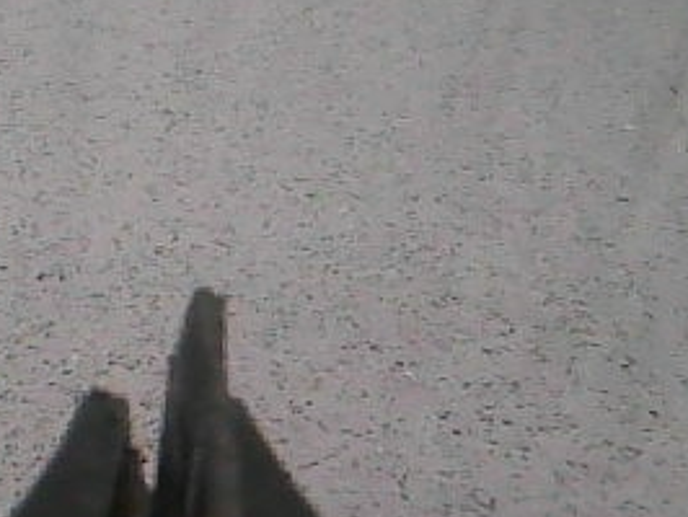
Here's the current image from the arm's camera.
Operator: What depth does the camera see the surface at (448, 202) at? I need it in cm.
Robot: 50.1 centimeters.
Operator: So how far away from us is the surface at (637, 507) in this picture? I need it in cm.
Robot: I'd estimate 37.8 centimeters.
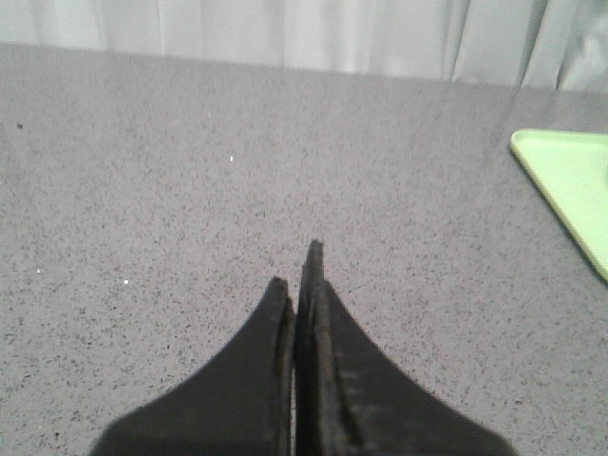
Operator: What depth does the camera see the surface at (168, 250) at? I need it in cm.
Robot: 37.0 centimeters.
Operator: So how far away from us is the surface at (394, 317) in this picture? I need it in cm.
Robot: I'd estimate 33.2 centimeters.
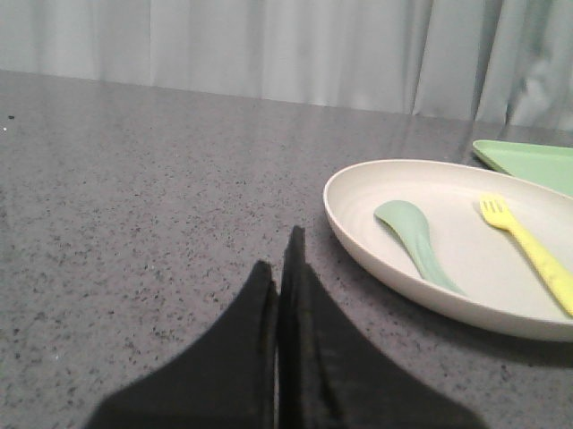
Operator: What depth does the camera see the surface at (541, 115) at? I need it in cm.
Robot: 75.8 centimeters.
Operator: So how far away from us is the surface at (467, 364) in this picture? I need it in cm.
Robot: I'd estimate 22.2 centimeters.
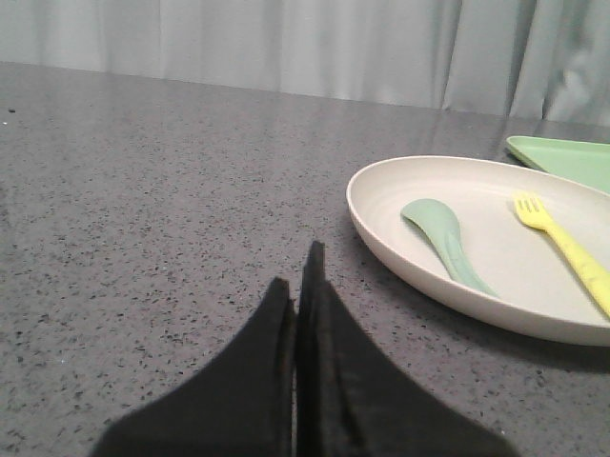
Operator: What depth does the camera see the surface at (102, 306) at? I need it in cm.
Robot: 23.3 centimeters.
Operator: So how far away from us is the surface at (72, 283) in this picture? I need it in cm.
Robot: I'd estimate 24.7 centimeters.
